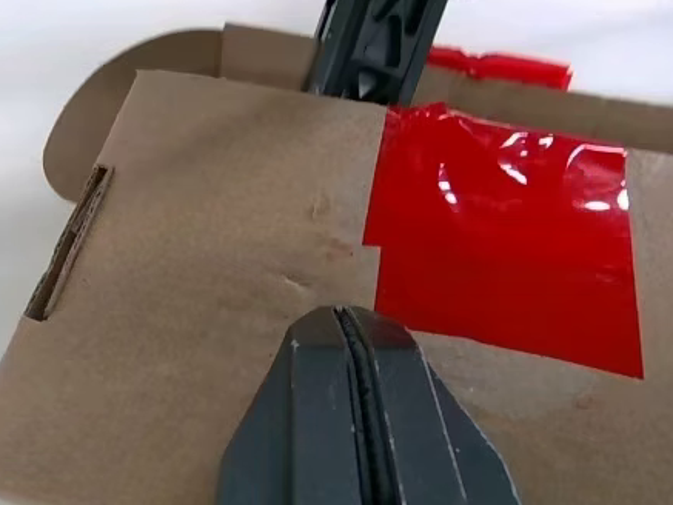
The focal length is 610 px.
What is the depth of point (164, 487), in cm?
8.9
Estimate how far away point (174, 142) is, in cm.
12.4
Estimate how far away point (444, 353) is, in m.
0.101
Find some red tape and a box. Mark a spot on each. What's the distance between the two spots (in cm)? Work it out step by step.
Red tape: pixel (496, 224), depth ≈ 11.4 cm
Box: pixel (216, 224), depth ≈ 11.4 cm
Gap in the image plane ≈ 5.3 cm
Depth gap = 11.4 - 11.4 = 0.0 cm
Total distance = √(gap in the image plane² + depth gap²) = √(5.3² + 0.0²) = 5.3 cm
